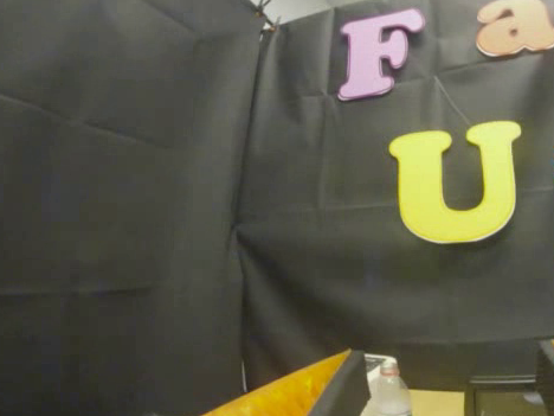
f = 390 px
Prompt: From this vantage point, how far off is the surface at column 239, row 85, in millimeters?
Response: 1331 mm

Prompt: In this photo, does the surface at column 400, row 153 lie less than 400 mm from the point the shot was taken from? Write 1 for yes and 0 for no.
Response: 0

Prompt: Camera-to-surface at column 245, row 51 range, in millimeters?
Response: 1391 mm

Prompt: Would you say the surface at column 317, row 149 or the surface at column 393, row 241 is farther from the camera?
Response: The surface at column 317, row 149

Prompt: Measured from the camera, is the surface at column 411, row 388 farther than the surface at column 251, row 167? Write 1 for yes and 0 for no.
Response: 0

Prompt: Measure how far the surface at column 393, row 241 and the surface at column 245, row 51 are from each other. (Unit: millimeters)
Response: 1005 mm

